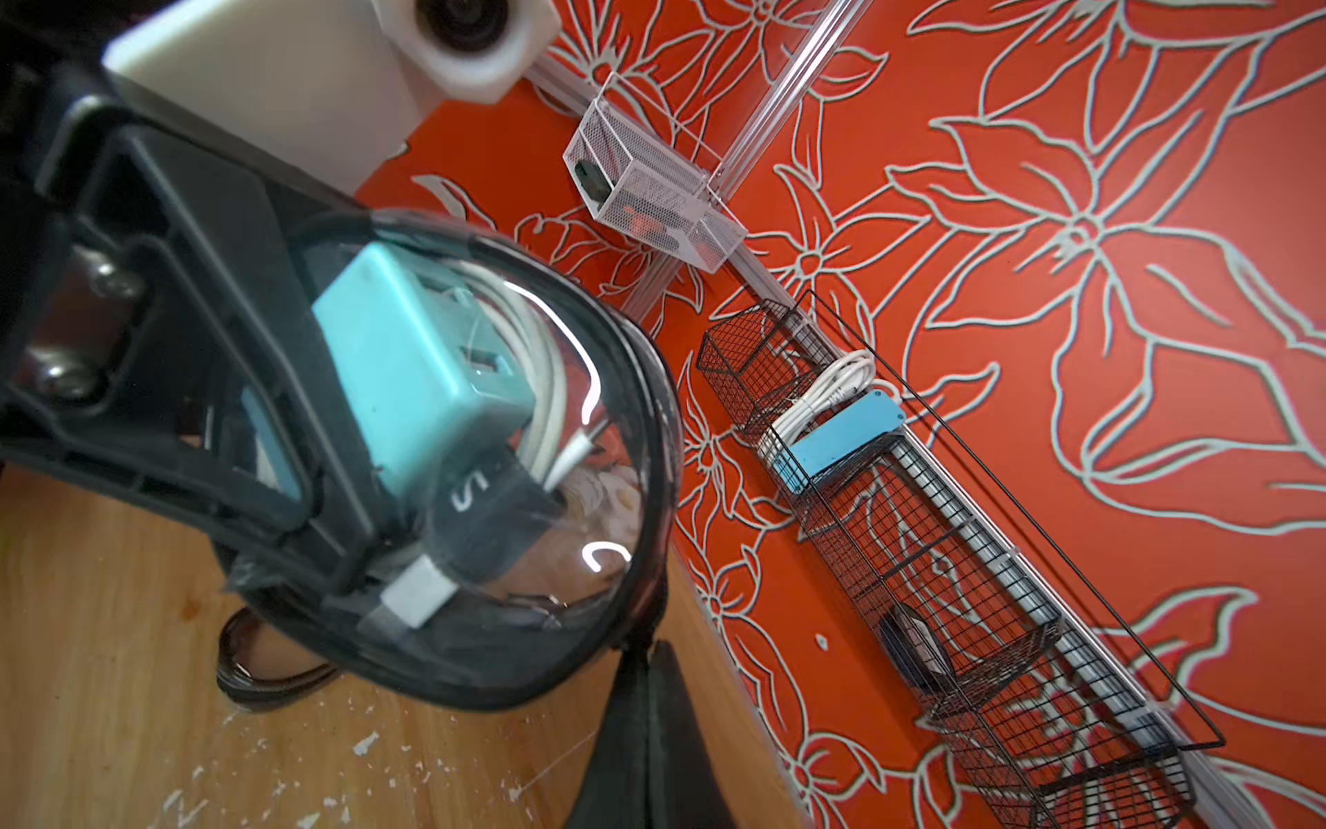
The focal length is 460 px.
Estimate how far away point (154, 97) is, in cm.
8.8
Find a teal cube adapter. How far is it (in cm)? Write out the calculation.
Position in the image: (439, 395)
Opposite edges: (352, 260), (472, 460)
Span in the image = sqrt((472 - 352)^2 + (460 - 260)^2) = 233 px
Physical span ≈ 4.2 cm
Depth = focal length * physical span / span in the image = 460 * 4.2 / 233 = 8.3 cm
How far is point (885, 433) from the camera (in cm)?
51.9
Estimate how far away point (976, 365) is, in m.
0.549
